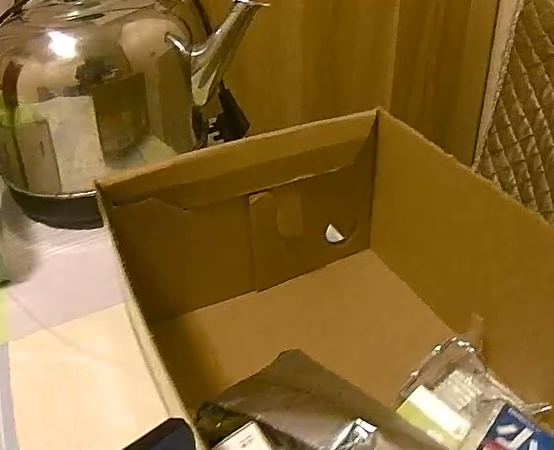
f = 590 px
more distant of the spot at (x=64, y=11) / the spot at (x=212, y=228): The spot at (x=64, y=11)
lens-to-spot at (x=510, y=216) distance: 0.32 metres
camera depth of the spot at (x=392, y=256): 0.46 metres
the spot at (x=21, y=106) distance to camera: 0.51 metres
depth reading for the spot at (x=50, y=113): 0.51 metres
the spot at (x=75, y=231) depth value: 0.55 metres
